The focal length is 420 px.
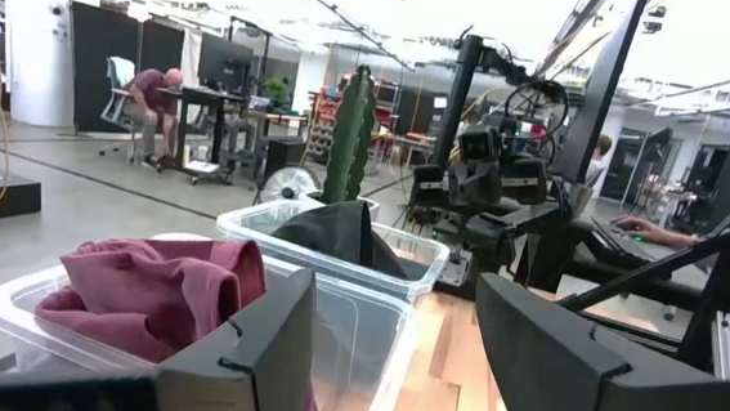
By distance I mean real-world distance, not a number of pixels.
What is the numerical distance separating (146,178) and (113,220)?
91.4 cm

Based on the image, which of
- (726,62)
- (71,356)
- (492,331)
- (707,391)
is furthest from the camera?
(726,62)

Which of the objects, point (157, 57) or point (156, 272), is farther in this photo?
point (157, 57)

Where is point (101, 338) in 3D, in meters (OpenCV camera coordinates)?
(-0.159, 0.080, 0.246)

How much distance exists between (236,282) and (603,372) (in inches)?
8.05

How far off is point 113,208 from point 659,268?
10.007ft

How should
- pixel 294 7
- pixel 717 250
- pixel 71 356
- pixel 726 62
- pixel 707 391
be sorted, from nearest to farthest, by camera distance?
pixel 707 391 → pixel 71 356 → pixel 717 250 → pixel 726 62 → pixel 294 7

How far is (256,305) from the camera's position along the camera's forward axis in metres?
0.081

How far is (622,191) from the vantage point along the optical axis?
158.67 inches

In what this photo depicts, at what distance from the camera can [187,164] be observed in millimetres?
3805

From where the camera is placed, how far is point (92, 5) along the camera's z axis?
14.698ft

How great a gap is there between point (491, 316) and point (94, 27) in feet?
18.599

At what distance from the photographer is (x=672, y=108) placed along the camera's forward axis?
384.3 cm

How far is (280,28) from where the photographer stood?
4.519 metres

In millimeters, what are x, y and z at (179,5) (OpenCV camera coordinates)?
(-2043, -2199, 4609)

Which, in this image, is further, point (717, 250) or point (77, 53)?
point (77, 53)

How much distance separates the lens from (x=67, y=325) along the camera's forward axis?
25.1 cm

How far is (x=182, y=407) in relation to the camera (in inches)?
1.59

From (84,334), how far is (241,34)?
16.249ft

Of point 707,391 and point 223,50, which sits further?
point 223,50

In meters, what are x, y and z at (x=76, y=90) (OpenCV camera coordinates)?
(-3.218, -1.279, 4.633)

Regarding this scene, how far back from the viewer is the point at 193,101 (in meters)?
3.929

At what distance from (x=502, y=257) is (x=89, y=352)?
2.181 ft
